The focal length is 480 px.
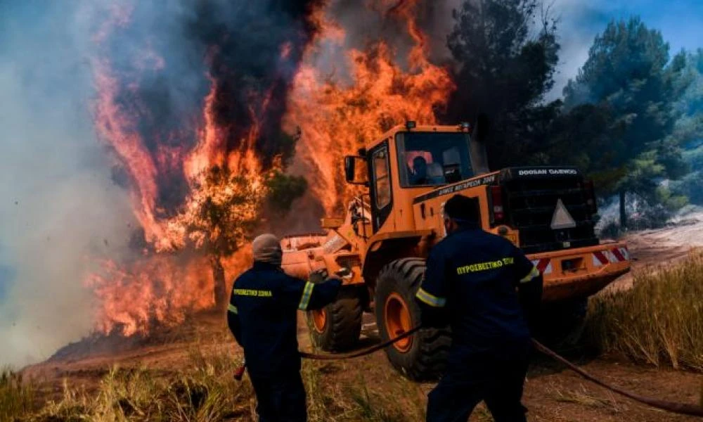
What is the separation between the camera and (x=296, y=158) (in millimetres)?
19391

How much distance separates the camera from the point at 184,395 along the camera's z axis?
4902 millimetres

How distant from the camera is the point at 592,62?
35.3 meters

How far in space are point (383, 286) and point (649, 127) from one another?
2854 cm

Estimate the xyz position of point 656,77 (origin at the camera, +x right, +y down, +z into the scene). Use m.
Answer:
(18.53, -8.10, 29.14)

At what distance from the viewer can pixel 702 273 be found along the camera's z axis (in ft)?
22.5

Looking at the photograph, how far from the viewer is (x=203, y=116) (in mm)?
17531

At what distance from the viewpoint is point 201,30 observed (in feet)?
60.6

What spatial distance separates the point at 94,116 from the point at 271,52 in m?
6.99

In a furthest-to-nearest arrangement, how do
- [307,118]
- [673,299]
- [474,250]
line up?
[307,118] → [673,299] → [474,250]

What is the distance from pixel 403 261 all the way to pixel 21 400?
14.1 ft

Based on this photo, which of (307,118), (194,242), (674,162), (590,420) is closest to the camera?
(590,420)

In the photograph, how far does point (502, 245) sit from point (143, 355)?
364 inches

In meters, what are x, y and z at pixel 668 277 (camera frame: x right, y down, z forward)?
(4.40, 0.92, 6.64)

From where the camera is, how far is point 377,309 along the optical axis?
5992mm

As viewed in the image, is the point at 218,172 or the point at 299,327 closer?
the point at 299,327

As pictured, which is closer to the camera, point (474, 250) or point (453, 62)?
point (474, 250)

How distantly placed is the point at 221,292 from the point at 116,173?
6.25 metres

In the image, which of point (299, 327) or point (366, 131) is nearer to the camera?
point (299, 327)

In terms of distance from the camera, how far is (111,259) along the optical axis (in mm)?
16766

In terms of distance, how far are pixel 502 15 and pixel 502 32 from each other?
2.62 ft

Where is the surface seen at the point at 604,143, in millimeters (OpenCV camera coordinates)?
(11854, -3149, 22484)

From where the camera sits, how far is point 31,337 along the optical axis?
1493cm
